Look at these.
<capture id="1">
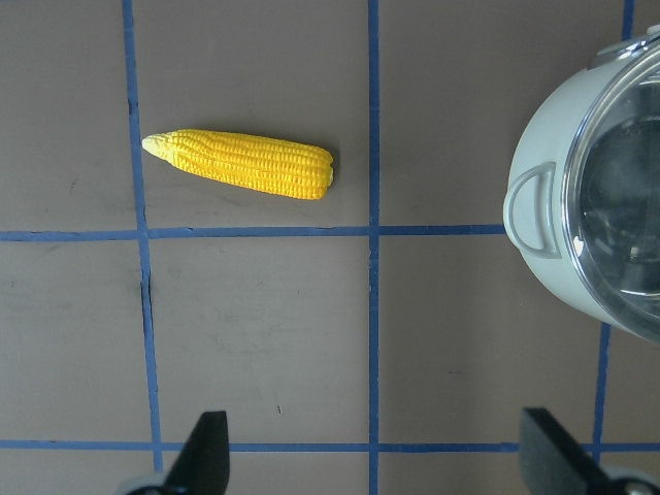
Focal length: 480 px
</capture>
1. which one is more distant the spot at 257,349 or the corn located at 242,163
The spot at 257,349, by depth.
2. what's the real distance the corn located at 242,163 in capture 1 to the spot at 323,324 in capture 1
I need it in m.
~0.186 m
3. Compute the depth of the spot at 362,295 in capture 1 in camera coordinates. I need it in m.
Approximately 0.495 m.
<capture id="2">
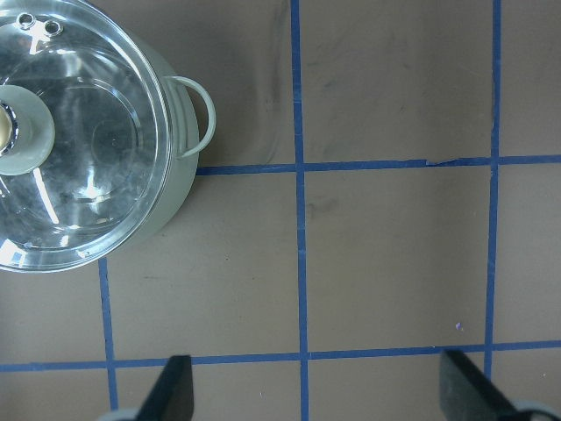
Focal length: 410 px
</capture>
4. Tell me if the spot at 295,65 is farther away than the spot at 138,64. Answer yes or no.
yes
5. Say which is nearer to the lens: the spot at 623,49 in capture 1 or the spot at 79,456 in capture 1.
Going with the spot at 623,49 in capture 1.
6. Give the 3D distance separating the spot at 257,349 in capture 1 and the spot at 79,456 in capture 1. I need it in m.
Somewhere around 0.240 m.
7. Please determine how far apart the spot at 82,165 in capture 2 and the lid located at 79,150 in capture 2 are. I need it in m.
Around 0.014 m.
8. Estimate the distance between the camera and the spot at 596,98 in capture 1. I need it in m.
Its depth is about 0.339 m.
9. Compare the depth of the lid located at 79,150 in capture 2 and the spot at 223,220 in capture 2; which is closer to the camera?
I'd say the lid located at 79,150 in capture 2.
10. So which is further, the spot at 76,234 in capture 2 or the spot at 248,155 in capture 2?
The spot at 248,155 in capture 2 is deeper.
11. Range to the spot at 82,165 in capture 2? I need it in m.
About 0.375 m from the camera.
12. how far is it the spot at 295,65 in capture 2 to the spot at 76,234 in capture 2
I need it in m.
The distance is about 0.292 m.
